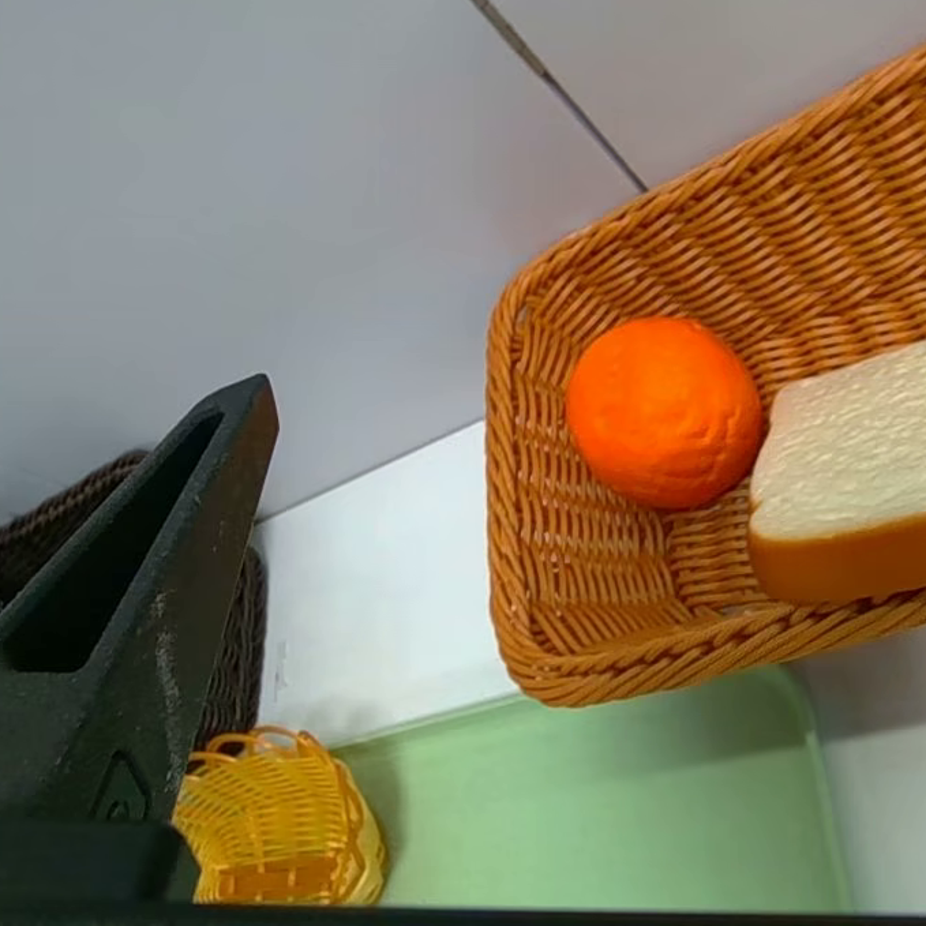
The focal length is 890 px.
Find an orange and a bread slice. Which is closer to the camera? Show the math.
Orange: at (663, 389), depth: about 32.8 cm
Bread slice: at (862, 512), depth: about 23.9 cm
Compare the depths: 23.9 < 32.8
Answer: bread slice
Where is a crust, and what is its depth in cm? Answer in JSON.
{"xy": [899, 555], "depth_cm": 22.9}
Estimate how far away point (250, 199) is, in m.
0.362
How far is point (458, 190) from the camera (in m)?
0.363
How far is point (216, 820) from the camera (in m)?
0.458
